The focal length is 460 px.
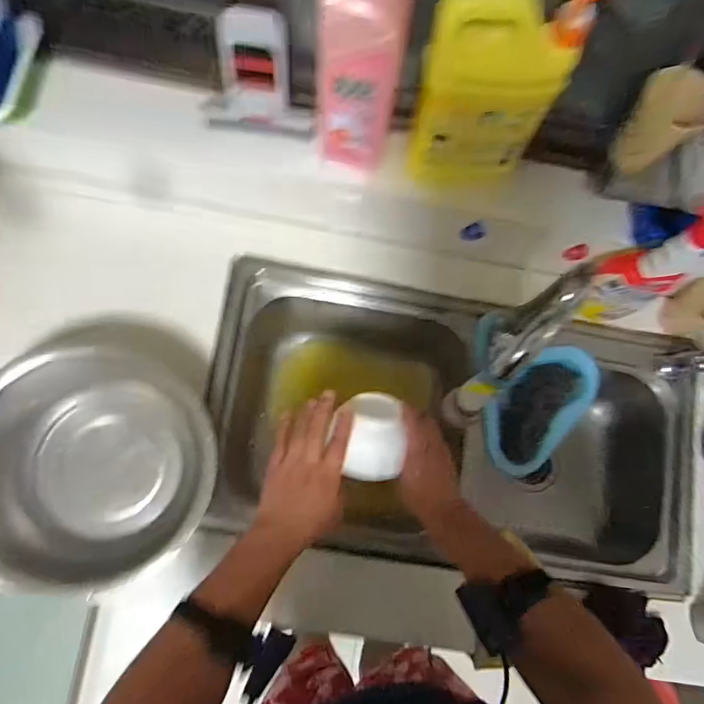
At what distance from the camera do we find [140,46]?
720 mm

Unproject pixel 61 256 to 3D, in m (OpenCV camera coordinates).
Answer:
(-0.465, -0.141, 0.772)

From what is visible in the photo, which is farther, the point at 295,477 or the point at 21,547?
the point at 21,547

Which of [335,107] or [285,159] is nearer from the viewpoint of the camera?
[335,107]

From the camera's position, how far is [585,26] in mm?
465

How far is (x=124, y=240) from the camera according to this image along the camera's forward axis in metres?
0.82

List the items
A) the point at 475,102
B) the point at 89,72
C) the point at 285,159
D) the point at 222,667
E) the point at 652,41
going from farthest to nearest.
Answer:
the point at 285,159
the point at 89,72
the point at 652,41
the point at 475,102
the point at 222,667

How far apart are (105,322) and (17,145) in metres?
0.30

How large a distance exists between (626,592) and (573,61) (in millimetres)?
687

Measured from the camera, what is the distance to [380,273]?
874 millimetres

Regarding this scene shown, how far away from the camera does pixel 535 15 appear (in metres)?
0.46

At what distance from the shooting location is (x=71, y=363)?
0.62 meters

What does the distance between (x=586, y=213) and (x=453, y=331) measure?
0.25 metres

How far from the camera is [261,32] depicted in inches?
22.55

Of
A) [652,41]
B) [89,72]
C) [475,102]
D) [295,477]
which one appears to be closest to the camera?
[295,477]

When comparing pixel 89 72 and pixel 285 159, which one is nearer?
pixel 89 72

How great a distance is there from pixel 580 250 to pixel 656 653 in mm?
595

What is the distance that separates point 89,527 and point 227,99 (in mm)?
595

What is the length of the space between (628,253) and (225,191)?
0.64 m

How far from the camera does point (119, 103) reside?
2.441 ft

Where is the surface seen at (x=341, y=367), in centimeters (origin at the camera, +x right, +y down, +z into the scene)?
(-2.0, 4.0, 86.3)

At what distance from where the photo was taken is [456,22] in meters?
0.48

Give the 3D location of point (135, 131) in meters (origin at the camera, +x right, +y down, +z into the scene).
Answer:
(-0.331, -0.325, 0.768)
